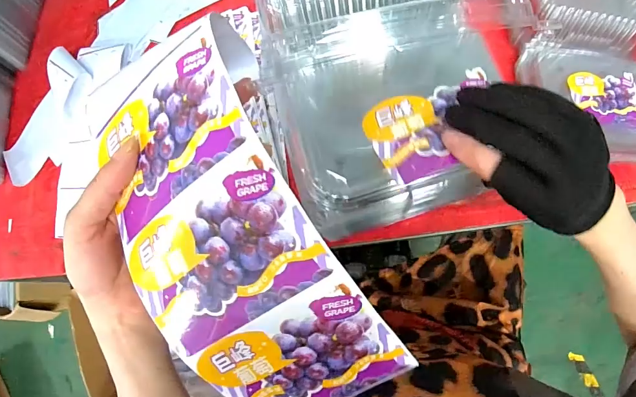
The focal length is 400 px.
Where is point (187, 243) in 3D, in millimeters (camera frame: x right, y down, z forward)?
(-65, 21, 188)

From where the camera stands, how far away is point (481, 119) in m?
0.23

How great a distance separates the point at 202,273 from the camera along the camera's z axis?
0.617 ft

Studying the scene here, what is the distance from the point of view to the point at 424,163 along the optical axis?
0.25m

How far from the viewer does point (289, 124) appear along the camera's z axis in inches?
13.32

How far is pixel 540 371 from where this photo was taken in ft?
4.08

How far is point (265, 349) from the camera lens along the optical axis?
0.20 meters

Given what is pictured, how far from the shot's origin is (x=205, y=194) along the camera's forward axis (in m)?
0.18

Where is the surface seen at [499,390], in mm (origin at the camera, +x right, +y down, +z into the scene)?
(131, 149, 252)

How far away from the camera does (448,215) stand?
439mm

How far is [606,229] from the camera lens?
25.3 centimetres

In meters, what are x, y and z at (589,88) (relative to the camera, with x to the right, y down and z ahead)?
(0.317, -0.139, 0.381)
